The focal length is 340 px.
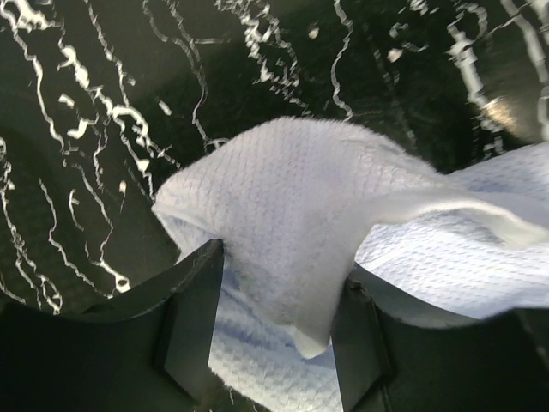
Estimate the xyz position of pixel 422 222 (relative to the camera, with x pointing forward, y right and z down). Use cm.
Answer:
(17.7, 7.8, 0.7)

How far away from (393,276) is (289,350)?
0.076 metres

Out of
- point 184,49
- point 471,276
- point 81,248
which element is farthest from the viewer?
point 81,248

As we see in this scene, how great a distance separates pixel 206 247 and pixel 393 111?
0.450 feet

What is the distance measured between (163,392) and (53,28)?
0.244 m

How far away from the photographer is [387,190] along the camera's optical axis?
131 millimetres

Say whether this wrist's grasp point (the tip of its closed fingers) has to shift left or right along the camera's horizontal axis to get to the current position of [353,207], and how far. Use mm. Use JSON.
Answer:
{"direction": "right", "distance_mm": 33}

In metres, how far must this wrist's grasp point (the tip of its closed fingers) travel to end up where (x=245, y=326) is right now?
0.038

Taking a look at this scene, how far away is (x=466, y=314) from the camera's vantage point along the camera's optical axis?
19.4cm

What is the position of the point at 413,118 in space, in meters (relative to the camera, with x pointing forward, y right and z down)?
(0.196, 0.081, -0.053)

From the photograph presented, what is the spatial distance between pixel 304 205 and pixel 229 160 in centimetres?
4.9

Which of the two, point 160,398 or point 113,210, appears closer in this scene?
point 160,398

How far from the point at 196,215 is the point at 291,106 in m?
0.092

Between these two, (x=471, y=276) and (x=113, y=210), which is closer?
(x=471, y=276)

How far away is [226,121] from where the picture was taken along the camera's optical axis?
8.24 inches

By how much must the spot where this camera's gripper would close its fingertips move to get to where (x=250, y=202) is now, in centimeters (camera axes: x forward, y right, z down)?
(0.6, -1.0, -2.3)

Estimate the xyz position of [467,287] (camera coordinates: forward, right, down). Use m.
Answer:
(0.189, 0.110, 0.045)

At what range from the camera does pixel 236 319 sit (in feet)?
0.508

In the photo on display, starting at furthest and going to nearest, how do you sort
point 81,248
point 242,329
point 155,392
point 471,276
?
1. point 81,248
2. point 471,276
3. point 242,329
4. point 155,392

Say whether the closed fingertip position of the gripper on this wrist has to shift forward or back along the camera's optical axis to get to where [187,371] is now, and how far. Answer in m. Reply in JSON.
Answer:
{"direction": "back", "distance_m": 0.053}

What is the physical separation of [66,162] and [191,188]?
12.1cm

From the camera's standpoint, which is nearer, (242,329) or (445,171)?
(242,329)

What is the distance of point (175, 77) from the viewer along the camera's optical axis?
8.27 inches

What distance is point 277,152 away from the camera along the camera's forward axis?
0.170 meters

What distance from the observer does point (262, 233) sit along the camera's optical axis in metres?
0.147

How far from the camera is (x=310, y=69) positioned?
20.0 cm

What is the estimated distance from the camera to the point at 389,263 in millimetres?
190
